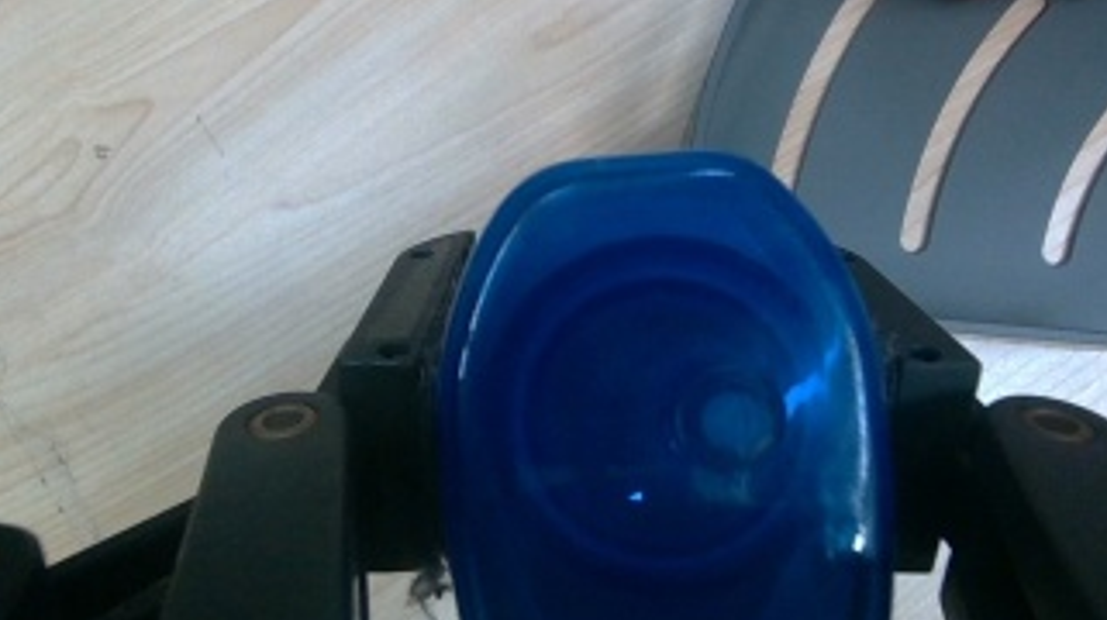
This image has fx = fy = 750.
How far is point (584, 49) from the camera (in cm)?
22.3
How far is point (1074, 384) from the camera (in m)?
0.210
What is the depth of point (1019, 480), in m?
0.064
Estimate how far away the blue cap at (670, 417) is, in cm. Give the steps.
Real size: about 4.4 cm
Opposite edges: (439, 420), (884, 415)
Size in the image = sqrt((884 - 439)^2 + (420 - 415)^2) = 445 px
Distance from the camera = focal length * real size / size in the image = 750 * 4.4 / 445 = 7.4 cm
